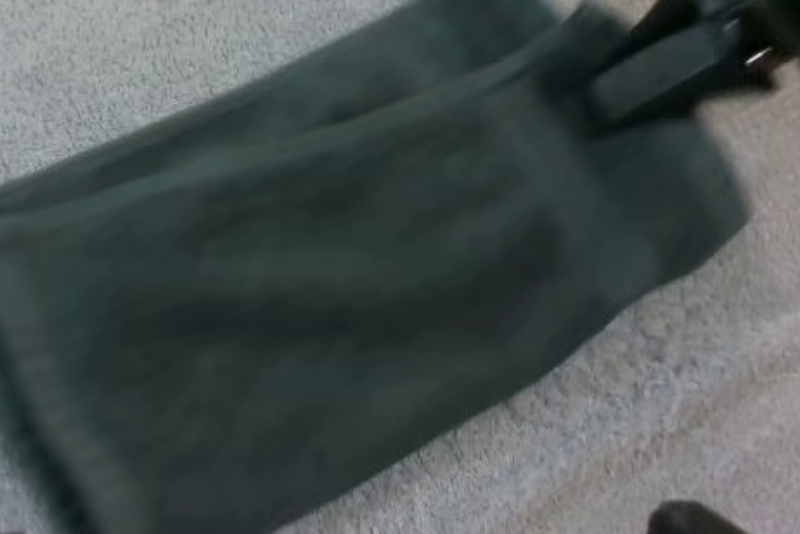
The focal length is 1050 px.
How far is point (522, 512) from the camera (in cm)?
37.5
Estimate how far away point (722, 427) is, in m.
0.419
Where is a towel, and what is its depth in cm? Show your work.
Pixel: (322, 311)
Endpoints: (255, 82), (424, 443)
Apparent size = √((424 - 255)² + (443 - 82)²) = 399 px
Real size ≈ 15.3 cm
Distance from the camera = focal length × real size / apparent size = 1050 × 15.3 / 399 = 40.3 cm
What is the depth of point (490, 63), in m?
0.449
